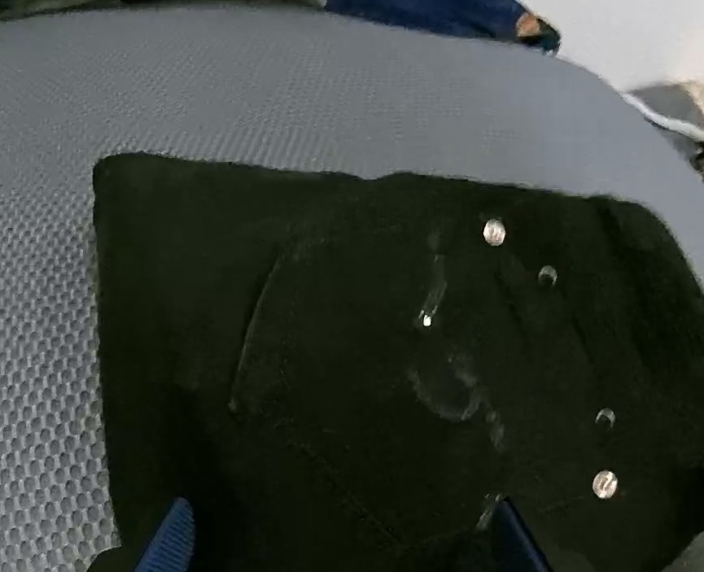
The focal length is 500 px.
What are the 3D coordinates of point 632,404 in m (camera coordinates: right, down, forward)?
(0.117, 0.045, 0.181)

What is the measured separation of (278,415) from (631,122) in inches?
25.53

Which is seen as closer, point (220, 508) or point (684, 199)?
point (220, 508)

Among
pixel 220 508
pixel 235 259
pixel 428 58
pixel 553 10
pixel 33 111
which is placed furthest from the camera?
pixel 553 10

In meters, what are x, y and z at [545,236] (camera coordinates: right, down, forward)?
(0.086, -0.024, 0.213)

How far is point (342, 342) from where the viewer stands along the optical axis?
0.517 ft

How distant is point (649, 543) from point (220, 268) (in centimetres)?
18.9

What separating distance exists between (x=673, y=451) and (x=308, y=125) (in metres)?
0.27

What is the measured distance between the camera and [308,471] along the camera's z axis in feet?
0.43

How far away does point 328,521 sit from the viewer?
0.13m

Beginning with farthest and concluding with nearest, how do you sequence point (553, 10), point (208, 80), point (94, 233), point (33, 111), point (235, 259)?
point (553, 10), point (208, 80), point (33, 111), point (94, 233), point (235, 259)

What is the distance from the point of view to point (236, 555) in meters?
0.12

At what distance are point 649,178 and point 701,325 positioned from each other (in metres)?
0.34

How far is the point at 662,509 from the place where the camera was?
15.9 centimetres

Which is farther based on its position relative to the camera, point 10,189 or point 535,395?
point 10,189

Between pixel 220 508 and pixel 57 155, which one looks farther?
pixel 57 155

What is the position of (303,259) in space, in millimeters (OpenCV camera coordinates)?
(-16, -9, 170)

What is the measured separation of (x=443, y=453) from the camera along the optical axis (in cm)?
14.7

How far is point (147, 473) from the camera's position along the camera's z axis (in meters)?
0.12

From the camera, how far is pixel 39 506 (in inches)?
5.22

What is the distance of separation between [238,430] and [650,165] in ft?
1.81

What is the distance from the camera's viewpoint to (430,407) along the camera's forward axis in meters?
0.15

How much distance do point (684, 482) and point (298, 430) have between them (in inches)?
6.47
